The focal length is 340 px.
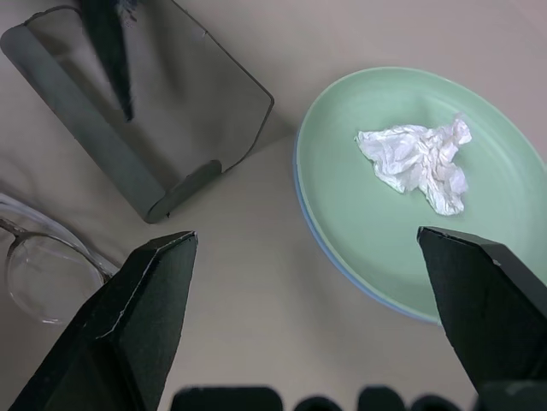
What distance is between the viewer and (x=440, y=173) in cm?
22.4

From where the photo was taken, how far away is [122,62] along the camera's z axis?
148 millimetres

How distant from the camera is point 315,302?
19.9 cm

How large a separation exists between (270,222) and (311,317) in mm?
62

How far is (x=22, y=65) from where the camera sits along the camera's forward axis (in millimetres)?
200

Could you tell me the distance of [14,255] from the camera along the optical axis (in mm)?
179

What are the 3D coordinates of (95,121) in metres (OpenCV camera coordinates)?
(-0.099, -0.048, 0.190)

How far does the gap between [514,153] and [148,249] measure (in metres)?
0.277

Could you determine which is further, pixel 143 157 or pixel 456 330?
pixel 143 157

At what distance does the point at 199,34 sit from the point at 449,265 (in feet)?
0.728

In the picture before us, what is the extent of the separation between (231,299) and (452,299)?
0.427 ft

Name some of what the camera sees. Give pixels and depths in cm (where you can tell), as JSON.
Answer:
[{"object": "mint green plate", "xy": [402, 223], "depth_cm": 22.4}, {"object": "grey case", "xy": [146, 111]}, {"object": "crumpled white tissue", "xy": [419, 163], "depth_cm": 23.0}]

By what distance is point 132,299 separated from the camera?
63 mm

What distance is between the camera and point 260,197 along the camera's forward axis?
0.716ft

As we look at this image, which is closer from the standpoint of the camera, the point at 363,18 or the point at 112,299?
the point at 112,299

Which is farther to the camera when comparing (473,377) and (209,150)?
(209,150)

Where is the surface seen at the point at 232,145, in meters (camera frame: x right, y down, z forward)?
(-0.025, -0.040, 0.226)

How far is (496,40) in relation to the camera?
32.1 centimetres
